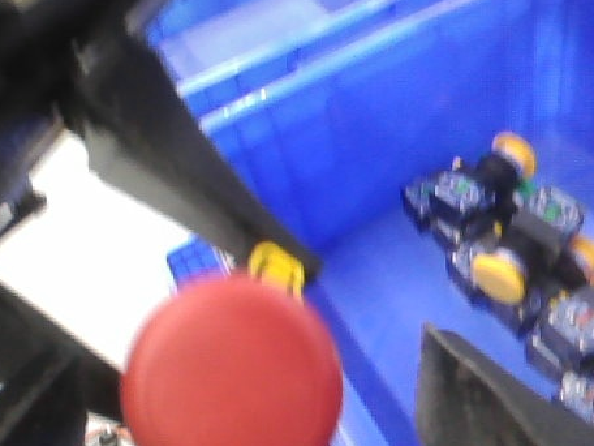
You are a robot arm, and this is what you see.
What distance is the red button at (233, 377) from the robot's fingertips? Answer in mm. ~9 mm
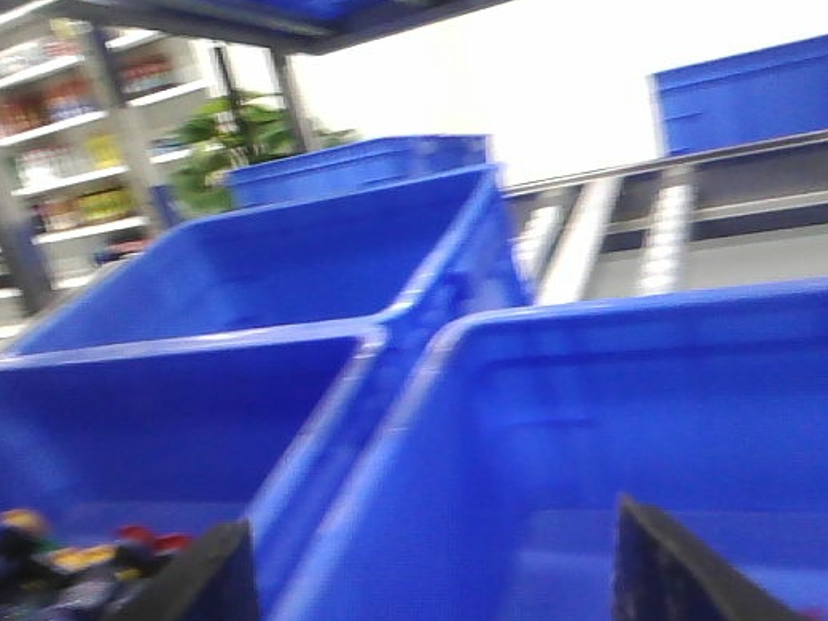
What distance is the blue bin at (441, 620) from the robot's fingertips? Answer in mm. ~328 mm
